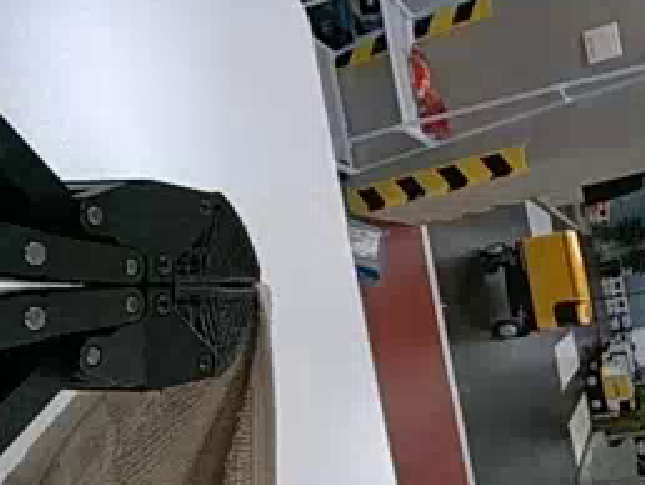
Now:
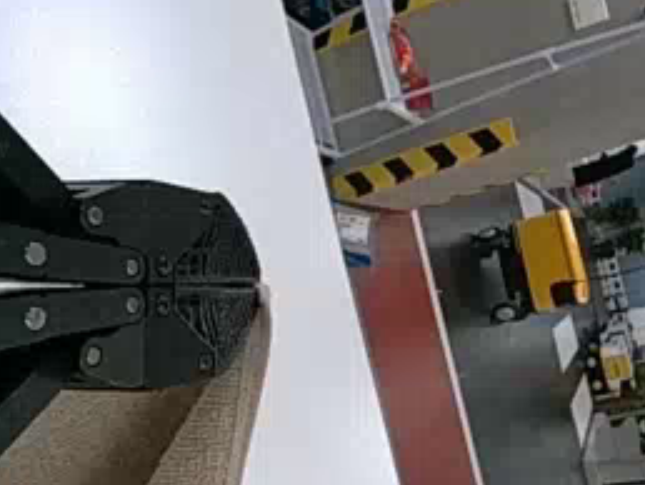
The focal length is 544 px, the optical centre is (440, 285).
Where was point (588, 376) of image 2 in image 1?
[588, 395]
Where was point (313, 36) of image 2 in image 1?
[336, 55]
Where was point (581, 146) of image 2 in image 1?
[589, 174]
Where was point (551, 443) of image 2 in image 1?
[547, 462]
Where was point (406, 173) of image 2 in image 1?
[418, 192]
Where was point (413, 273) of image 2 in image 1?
[420, 288]
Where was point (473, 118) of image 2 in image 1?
[486, 143]
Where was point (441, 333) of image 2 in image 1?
[444, 349]
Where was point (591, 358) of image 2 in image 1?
[592, 377]
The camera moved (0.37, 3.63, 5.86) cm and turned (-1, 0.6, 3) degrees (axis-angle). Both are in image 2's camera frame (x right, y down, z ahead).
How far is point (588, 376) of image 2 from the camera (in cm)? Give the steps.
Match in image 1: (588, 395)
Lens distortion: small
Without the rotation = (588, 395) rotated by (1, -0.6, -3) degrees = (587, 377)
Disparity in x = 587 - 588 = -1 px, too small to triangulate
Depth by eye ≈ 849.4 cm
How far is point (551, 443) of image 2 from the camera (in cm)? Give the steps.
Match in image 1: (547, 462)
Lens distortion: small
Without the rotation = (547, 462) rotated by (1, -0.6, -3) degrees = (549, 446)
Disparity in y = 446 - 443 = 3 px, too small to triangulate
Depth by eye ≈ 511.5 cm
